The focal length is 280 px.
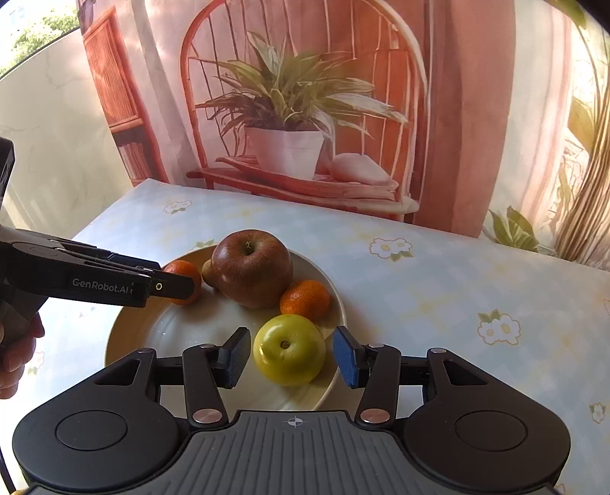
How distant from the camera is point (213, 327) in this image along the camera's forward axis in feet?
0.754

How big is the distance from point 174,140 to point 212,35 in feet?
0.834

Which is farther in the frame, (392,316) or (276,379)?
(392,316)

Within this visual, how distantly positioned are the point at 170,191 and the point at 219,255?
1.022ft

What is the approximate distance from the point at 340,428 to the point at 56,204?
112.5cm

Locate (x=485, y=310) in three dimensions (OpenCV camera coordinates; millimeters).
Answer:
(172, 40, 207)

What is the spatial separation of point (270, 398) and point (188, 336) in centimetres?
9.2

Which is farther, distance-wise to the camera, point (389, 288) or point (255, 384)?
point (389, 288)

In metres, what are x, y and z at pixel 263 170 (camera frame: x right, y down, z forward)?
(-0.050, -0.170, 0.482)

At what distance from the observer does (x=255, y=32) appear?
0.299 m

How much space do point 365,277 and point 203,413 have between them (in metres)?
0.218

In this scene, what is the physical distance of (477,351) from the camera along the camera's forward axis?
7.17 inches

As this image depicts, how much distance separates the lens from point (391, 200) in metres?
0.407

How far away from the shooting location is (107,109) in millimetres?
517

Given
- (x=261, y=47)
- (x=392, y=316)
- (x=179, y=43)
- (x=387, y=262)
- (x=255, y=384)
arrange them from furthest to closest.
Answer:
(x=179, y=43) → (x=261, y=47) → (x=387, y=262) → (x=392, y=316) → (x=255, y=384)

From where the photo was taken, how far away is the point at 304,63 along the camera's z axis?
31.0 cm

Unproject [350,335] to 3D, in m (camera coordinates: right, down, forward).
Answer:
(0.025, 0.030, 0.119)

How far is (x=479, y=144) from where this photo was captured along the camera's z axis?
0.954 ft

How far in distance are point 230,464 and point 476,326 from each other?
22.8cm

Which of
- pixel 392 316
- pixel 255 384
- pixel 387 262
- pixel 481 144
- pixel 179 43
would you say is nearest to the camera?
pixel 255 384

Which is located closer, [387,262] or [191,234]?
[387,262]

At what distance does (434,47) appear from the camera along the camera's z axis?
22.8cm

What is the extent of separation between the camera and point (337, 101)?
333mm
